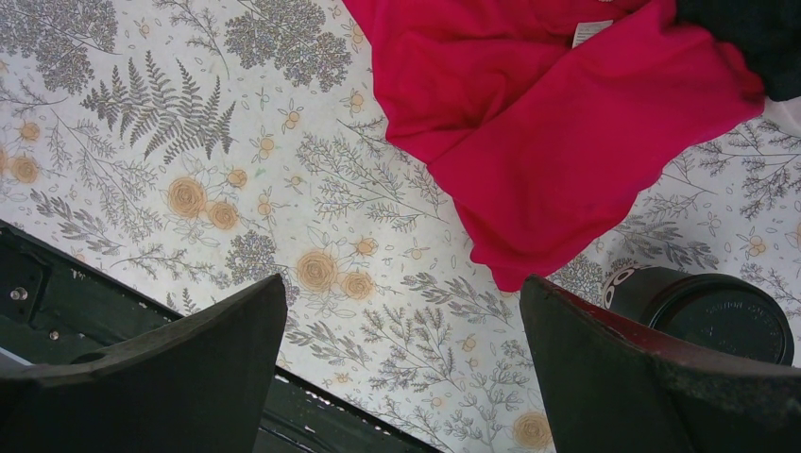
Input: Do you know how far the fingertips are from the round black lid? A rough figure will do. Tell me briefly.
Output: The round black lid is 22cm away.
